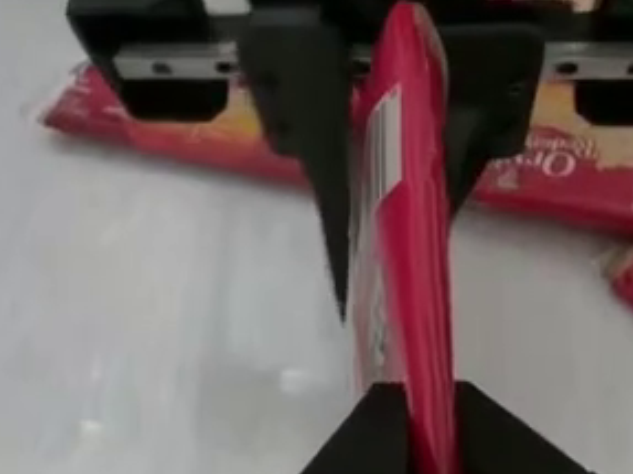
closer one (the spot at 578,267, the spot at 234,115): The spot at 578,267
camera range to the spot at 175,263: 319mm
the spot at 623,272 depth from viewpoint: 291mm
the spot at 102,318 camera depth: 301mm
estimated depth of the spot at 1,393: 279mm
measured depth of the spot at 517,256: 307mm
